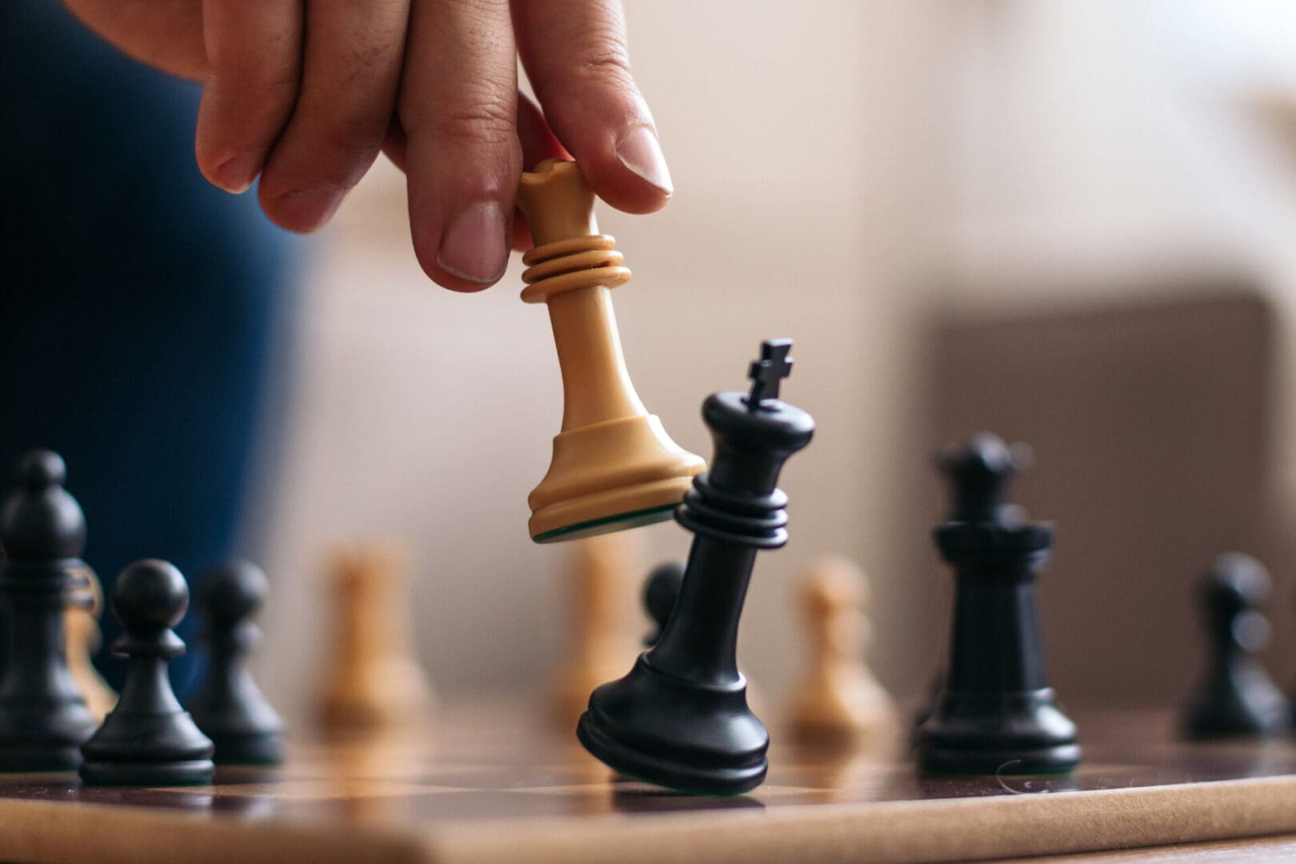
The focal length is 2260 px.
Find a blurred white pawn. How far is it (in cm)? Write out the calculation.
Position in the image: (838, 657)
Endpoints: (830, 558), (844, 738)
Apparent size = sqrt((844 - 830)^2 + (738 - 558)^2) = 181 px
True size ≈ 4.8 cm
Depth = focal length * true size / apparent size = 2260 * 4.8 / 181 = 59.9 cm
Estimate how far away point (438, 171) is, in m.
0.393
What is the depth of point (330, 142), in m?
0.410
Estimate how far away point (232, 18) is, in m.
0.398
